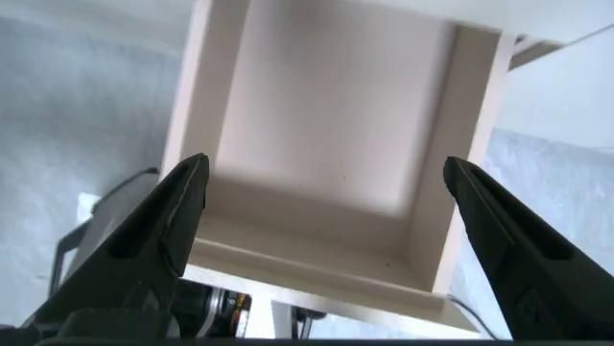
**Question:** closer one? the open drawer near (326, 114) / point (136, 120)
1) the open drawer near (326, 114)
2) point (136, 120)
**Answer:** 1

**Question:** Point (389, 48) and point (15, 156): which is further from the camera?
1) point (389, 48)
2) point (15, 156)
**Answer:** 2

**Question:** Report the depth value at point (425, 152).
1) 0.477m
2) 0.219m
3) 2.264m
4) 1.039m
**Answer:** 1

**Question:** the depth at point (284, 175)?
1) 0.291m
2) 1.437m
3) 0.844m
4) 0.496m
**Answer:** 4

**Question:** is the camera less than 0.2m away from point (389, 139)
1) Yes
2) No
**Answer:** 2

**Question:** Find the distance between point (366, 61) and the camera.
1) 0.076m
2) 0.256m
3) 0.140m
4) 0.469m
**Answer:** 4

